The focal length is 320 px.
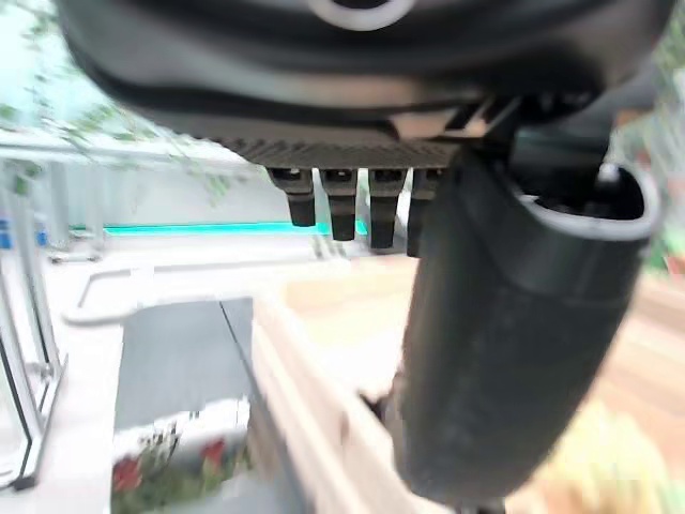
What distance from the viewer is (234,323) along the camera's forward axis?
46.6 cm

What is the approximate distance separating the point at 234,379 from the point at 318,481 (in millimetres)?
158

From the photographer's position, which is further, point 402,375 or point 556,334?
point 402,375

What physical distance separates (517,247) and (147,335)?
0.480 meters

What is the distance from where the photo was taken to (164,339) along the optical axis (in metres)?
0.415

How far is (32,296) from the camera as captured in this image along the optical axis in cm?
89.3

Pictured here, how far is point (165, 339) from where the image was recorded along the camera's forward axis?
16.32 inches

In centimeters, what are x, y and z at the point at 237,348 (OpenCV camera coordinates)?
(-15.6, 10.2, 41.5)

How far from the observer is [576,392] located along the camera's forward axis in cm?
6.1

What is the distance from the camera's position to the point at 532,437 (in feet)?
0.214

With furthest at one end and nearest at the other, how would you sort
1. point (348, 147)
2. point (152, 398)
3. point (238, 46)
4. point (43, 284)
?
point (43, 284), point (152, 398), point (348, 147), point (238, 46)

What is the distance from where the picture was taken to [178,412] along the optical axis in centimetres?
31.6

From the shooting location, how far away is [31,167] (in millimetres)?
747

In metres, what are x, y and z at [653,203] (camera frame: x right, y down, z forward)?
(0.046, -0.010, 0.051)

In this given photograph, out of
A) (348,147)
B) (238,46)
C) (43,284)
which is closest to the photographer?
(238,46)

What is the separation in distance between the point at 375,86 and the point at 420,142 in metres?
0.016

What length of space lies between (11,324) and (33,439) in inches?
11.06

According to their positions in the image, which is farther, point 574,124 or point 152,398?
point 152,398

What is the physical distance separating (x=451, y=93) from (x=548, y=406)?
57mm

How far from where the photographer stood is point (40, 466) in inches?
28.36

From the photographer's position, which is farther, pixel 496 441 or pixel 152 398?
pixel 152 398

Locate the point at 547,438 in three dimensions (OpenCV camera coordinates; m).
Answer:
(0.038, 0.035, 0.067)
